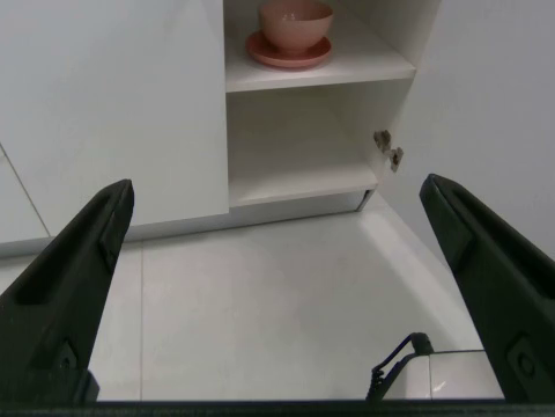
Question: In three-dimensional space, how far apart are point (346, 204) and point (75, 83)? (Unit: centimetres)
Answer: 68.1 centimeters

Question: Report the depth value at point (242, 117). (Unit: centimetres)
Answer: 106.5 centimeters

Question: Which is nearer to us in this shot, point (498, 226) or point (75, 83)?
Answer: point (498, 226)

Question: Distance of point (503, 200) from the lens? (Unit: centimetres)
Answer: 63.3 centimeters

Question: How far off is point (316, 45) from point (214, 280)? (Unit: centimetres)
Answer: 53.6 centimeters

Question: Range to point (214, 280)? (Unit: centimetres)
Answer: 84.3 centimeters

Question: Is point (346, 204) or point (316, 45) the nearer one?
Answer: point (316, 45)

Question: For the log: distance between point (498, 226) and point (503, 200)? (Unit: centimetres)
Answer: 61.3 centimeters

